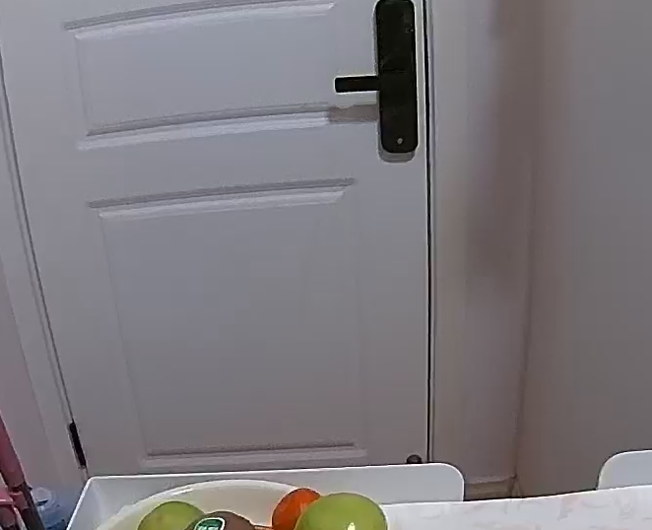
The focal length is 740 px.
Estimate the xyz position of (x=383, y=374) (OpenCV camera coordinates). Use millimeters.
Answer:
(115, 218, 1452)

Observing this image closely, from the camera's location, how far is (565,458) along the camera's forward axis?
1170 mm

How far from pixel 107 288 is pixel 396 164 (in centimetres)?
59.2

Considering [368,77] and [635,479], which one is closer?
[635,479]

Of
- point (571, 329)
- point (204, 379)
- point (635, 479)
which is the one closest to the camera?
point (635, 479)

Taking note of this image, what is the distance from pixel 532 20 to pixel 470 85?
0.539 ft

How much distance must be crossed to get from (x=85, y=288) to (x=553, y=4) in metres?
0.99

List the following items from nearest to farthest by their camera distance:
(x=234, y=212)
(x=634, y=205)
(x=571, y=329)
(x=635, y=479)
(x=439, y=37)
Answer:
(x=635, y=479), (x=634, y=205), (x=571, y=329), (x=439, y=37), (x=234, y=212)

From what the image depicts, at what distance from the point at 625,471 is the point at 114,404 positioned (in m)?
1.19

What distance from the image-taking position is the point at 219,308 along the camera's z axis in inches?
55.14

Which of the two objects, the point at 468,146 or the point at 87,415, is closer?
the point at 468,146

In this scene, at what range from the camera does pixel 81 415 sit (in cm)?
147.9

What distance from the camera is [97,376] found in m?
1.45

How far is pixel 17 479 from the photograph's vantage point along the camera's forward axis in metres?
0.61

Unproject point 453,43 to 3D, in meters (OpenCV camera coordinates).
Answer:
(0.215, -0.391, 1.230)

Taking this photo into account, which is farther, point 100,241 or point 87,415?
point 87,415

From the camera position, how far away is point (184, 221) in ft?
4.40

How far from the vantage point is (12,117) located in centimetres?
126.7

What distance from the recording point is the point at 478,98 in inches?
49.60

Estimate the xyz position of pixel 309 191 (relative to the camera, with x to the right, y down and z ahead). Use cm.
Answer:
(-2.9, -13.3, 132.4)

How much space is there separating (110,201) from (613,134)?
87.9cm

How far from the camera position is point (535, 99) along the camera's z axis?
4.108 ft

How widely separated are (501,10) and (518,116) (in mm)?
196
